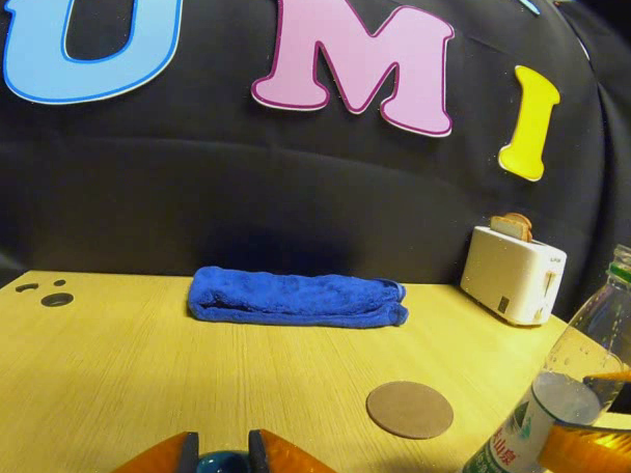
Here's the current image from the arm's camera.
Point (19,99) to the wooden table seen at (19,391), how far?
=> 0.488 metres
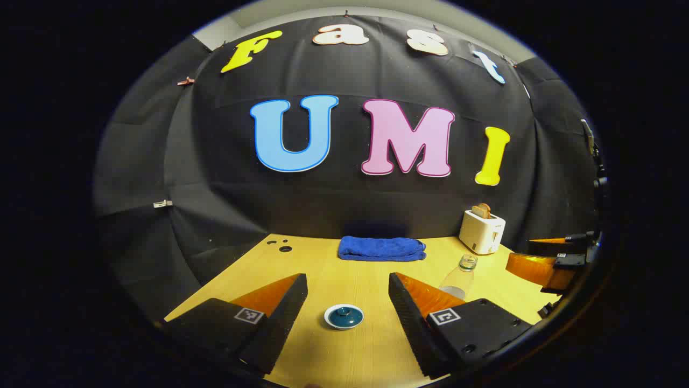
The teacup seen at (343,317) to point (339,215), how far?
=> 0.457 metres
